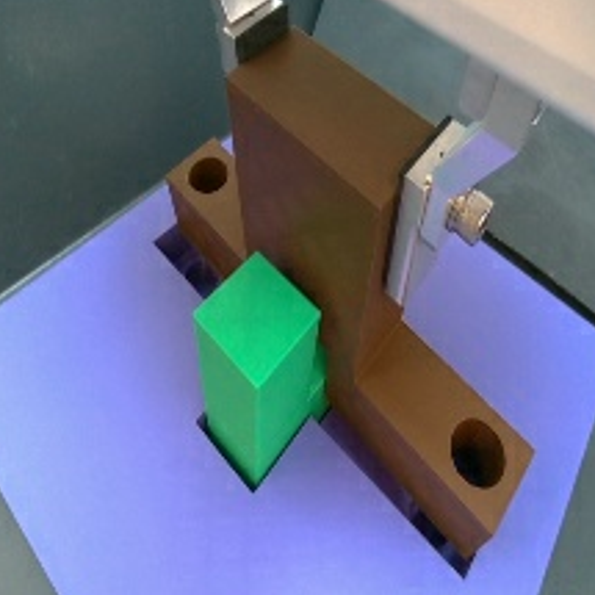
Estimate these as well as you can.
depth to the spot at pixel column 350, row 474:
17.4 cm
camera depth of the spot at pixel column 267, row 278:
14.9 cm
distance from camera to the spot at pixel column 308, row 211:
13.0 cm
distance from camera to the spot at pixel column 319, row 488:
17.1 cm
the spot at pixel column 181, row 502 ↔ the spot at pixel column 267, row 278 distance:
7.3 cm
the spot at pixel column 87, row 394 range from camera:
18.1 cm
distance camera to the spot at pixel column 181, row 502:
16.4 cm
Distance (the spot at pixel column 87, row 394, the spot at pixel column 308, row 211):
11.6 cm
